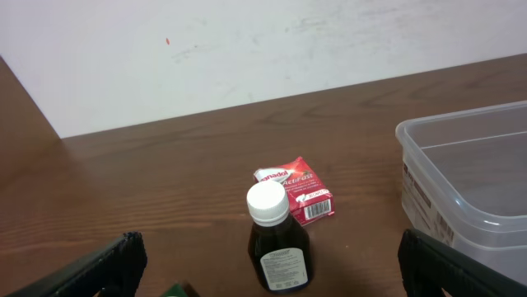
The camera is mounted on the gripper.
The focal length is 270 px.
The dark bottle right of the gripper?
yes
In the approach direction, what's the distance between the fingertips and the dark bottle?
approx. 8.3 cm
